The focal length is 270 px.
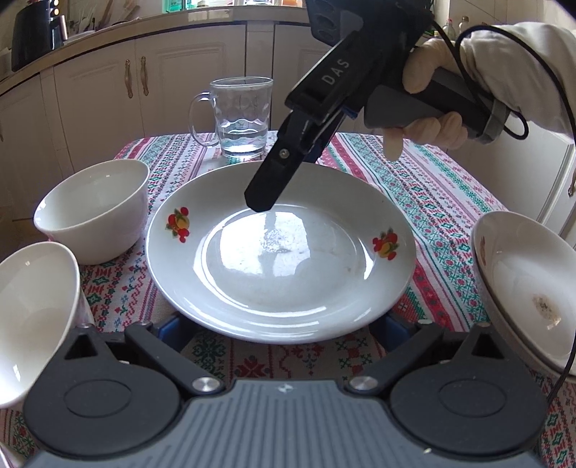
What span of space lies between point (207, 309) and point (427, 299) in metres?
0.15

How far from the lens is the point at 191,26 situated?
58.9 cm

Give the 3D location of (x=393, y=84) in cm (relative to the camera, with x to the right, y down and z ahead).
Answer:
(7.2, -10.6, 14.6)

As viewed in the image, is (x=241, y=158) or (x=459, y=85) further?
(x=241, y=158)

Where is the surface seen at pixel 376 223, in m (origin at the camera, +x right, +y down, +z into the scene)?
(0.068, -0.015, 0.192)

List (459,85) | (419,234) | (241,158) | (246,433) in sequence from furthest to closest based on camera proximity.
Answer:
(241,158)
(419,234)
(459,85)
(246,433)

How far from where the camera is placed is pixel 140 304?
159 mm

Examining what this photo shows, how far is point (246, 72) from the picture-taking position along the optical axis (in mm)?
735

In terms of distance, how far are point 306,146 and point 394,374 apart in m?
0.11

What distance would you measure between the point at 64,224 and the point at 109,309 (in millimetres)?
100

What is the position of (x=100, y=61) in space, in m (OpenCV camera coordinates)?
(-0.632, -0.620, 0.593)

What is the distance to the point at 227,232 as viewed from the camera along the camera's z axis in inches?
7.87

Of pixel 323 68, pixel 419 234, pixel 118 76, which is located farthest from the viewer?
pixel 118 76

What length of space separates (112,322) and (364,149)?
383 millimetres

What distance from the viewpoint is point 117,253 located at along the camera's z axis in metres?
0.18

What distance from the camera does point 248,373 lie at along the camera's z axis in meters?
0.13

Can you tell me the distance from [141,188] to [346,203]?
0.525 ft

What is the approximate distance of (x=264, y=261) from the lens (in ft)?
0.60

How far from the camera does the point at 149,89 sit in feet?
2.35

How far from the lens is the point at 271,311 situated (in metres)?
0.15

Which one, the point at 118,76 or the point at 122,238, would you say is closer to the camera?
the point at 122,238

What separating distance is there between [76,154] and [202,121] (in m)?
0.56

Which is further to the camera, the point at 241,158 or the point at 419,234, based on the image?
the point at 241,158
